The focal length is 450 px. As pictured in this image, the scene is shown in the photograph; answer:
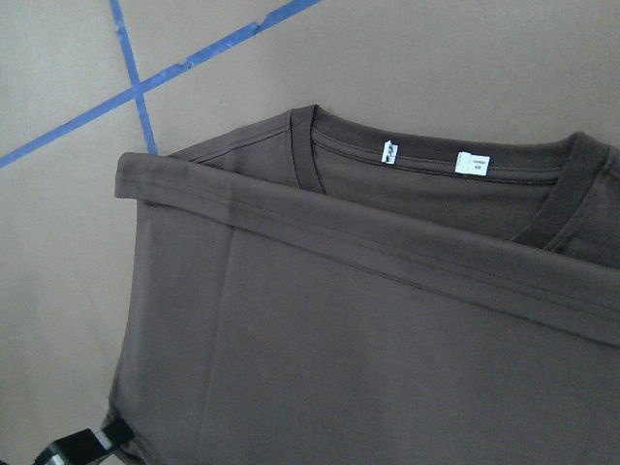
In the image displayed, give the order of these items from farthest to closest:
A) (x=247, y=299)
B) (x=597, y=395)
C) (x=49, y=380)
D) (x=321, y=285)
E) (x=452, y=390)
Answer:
1. (x=49, y=380)
2. (x=247, y=299)
3. (x=321, y=285)
4. (x=452, y=390)
5. (x=597, y=395)

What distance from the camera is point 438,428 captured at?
304 mm

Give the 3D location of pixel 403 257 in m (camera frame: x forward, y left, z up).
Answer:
(0.305, -0.063, -0.018)

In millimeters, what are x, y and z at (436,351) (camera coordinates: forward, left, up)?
(301, -84, -81)

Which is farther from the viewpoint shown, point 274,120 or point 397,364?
point 274,120

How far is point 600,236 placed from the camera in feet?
0.85

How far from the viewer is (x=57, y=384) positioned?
46.5cm

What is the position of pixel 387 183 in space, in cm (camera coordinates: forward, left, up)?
(30.6, -5.2, 3.3)

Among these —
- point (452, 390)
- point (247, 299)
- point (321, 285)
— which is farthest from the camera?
point (247, 299)

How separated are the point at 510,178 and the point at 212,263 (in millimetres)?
231

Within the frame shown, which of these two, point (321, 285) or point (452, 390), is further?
point (321, 285)

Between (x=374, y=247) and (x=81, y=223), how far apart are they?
292mm

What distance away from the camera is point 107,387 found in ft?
1.43

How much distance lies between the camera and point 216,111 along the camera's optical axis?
0.36m

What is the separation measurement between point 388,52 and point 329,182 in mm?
96

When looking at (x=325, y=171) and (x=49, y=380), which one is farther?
(x=49, y=380)

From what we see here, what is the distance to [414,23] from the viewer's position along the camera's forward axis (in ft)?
0.96

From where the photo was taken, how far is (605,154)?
255mm

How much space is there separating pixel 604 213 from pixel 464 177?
0.264 feet

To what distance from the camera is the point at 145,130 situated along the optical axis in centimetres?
38.9

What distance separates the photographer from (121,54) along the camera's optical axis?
393 millimetres

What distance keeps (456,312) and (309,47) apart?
211mm

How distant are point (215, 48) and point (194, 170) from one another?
9.8 centimetres
